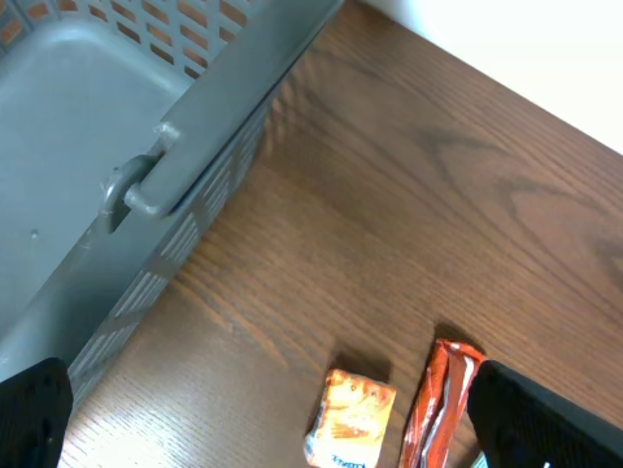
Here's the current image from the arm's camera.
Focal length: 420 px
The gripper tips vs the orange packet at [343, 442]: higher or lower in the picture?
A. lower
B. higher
B. higher
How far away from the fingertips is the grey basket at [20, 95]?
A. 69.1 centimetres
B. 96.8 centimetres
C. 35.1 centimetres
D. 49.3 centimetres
C. 35.1 centimetres
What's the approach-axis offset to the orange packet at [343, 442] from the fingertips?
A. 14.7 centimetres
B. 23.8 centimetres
A. 14.7 centimetres
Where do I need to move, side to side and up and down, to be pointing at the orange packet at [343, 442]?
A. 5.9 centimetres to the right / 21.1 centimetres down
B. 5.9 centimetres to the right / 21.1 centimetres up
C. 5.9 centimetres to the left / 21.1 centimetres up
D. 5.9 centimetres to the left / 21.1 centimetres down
A. 5.9 centimetres to the right / 21.1 centimetres down
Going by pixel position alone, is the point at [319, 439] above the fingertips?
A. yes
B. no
B. no
